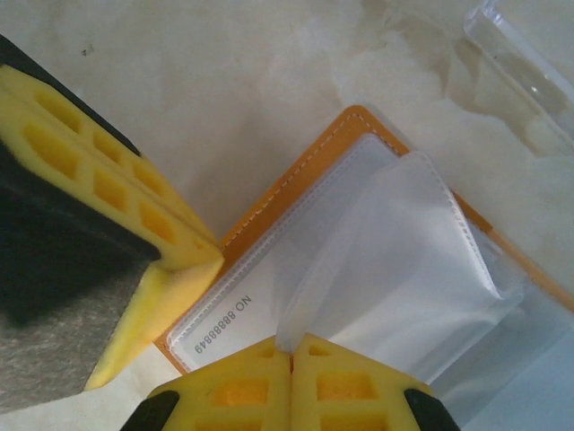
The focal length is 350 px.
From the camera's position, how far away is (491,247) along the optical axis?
0.357 feet

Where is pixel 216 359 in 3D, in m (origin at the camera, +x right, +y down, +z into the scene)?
(-0.024, 0.047, 0.117)

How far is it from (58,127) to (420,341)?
109 millimetres

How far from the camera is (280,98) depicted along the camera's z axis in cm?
12.5

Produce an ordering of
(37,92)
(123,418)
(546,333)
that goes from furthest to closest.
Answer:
(123,418) → (546,333) → (37,92)

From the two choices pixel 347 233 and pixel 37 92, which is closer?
pixel 37 92

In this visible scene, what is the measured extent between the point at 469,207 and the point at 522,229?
1.7cm

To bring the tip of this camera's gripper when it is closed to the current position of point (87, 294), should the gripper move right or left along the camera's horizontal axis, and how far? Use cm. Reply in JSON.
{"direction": "left", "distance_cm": 3.3}

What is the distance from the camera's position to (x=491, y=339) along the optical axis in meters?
0.105

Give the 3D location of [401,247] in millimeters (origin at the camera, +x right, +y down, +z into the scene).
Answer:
(36, 9, 112)

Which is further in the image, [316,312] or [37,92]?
[316,312]

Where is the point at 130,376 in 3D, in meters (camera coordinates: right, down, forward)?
(-0.056, 0.056, 0.125)

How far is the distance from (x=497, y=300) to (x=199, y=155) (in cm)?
10.9

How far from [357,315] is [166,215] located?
0.218ft

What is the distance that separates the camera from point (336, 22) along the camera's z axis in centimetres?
12.4

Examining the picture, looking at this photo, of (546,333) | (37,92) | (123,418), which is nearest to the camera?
(37,92)

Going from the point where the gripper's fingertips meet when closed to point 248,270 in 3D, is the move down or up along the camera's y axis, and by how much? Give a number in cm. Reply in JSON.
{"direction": "up", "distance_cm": 1.8}

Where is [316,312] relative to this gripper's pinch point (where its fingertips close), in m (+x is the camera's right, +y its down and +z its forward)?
(0.009, -0.006, 0.020)

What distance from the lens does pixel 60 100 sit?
2.98 inches

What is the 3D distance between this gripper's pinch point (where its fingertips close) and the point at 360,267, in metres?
0.036

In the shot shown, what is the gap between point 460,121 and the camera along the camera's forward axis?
0.114 m

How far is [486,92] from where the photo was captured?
0.374 feet

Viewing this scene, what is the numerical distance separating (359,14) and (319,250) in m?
0.084

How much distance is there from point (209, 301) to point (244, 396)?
5.2cm

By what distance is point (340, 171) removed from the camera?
11.9 centimetres

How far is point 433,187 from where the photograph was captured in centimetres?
11.1
